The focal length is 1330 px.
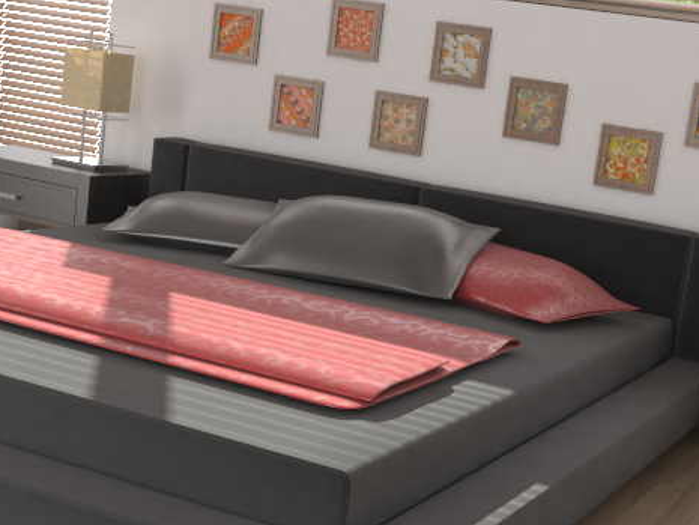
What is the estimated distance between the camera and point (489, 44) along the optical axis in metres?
4.44

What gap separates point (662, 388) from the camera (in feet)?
11.8

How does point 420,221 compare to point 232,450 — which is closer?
point 232,450

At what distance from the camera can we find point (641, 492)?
3275mm

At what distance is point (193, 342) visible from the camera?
2772mm

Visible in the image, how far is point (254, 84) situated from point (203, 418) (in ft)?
8.73

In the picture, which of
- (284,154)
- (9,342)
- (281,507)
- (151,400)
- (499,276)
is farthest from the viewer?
(284,154)

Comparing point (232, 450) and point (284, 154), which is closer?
point (232, 450)

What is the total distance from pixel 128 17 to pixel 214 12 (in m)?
0.39

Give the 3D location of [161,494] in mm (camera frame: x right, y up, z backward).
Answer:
(-327, -405, -2343)

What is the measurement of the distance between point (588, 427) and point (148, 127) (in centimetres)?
258

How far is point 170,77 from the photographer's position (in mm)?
5059

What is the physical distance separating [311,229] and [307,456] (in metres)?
1.72

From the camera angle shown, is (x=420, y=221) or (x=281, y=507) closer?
(x=281, y=507)

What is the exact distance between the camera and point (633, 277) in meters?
4.08

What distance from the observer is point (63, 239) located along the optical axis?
4.05 m

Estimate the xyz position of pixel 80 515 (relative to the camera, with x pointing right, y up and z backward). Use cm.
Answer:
(-45, -42, -226)

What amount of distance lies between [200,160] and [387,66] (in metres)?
0.75

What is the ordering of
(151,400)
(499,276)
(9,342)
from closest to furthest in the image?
(151,400) < (9,342) < (499,276)

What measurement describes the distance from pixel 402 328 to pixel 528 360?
31cm

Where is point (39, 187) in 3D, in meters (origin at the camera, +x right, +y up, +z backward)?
(-1.10, 0.26, -4.84)

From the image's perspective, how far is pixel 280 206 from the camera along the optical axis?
13.9ft

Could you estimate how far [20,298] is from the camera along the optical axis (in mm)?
2975
